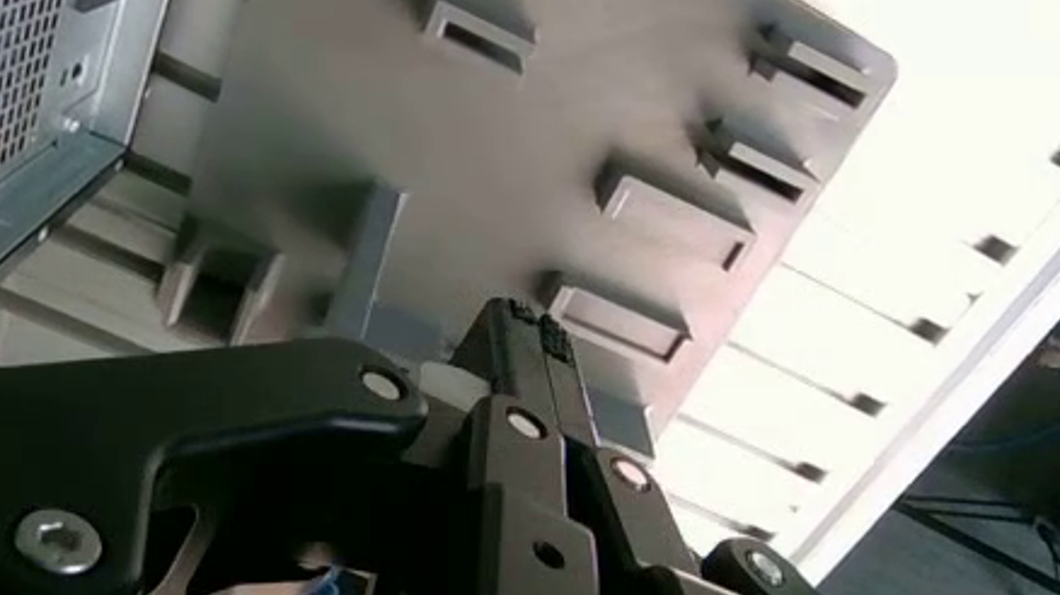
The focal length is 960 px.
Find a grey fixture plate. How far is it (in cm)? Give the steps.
Location: (557, 134)
Opposite edges: (235, 31), (792, 230)
Size in the image = sqrt((792 - 235)**2 + (230 - 31)**2) = 591 px
Actual size ~ 21.7 cm
Distance from the camera = focal length * actual size / size in the image = 960 * 21.7 / 591 = 35.2 cm
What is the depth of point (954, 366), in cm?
40.0
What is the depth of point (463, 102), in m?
0.344
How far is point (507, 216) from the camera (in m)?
0.366
